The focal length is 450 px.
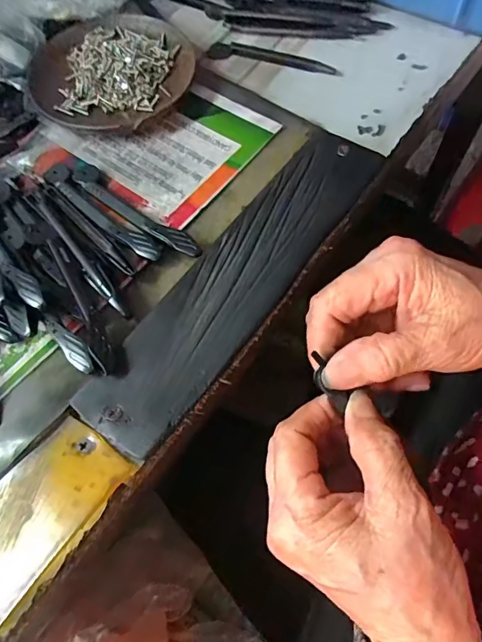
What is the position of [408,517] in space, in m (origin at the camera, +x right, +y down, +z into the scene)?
(0.065, 0.076, 0.171)

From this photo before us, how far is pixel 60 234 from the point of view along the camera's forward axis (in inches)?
10.19

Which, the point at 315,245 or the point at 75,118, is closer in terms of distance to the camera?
the point at 315,245

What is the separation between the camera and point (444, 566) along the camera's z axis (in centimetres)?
16.8

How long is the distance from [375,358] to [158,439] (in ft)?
0.349

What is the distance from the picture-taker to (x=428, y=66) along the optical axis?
1.103ft

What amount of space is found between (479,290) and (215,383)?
0.131 metres

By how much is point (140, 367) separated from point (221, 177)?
0.454 feet

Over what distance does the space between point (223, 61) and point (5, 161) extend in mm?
177

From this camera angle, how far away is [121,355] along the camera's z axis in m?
0.225

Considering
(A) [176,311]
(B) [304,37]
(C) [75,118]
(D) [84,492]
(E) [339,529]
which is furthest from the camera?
(B) [304,37]

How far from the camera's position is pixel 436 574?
0.165m

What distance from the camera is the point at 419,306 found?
0.681ft

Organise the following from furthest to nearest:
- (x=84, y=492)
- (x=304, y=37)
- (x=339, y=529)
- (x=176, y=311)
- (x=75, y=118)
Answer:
(x=304, y=37) → (x=75, y=118) → (x=176, y=311) → (x=84, y=492) → (x=339, y=529)

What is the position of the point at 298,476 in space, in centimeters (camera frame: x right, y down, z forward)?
(2.4, 6.6, 18.9)

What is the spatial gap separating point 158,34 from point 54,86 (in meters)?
0.088

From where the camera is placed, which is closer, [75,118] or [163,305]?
[163,305]

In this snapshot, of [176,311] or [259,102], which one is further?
[259,102]

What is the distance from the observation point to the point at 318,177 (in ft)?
0.901

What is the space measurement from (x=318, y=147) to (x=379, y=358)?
15.6cm

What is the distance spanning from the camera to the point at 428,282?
0.204 m

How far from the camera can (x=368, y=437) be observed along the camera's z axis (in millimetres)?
196

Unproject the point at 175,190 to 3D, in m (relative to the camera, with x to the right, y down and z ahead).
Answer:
(-0.041, -0.083, 0.289)
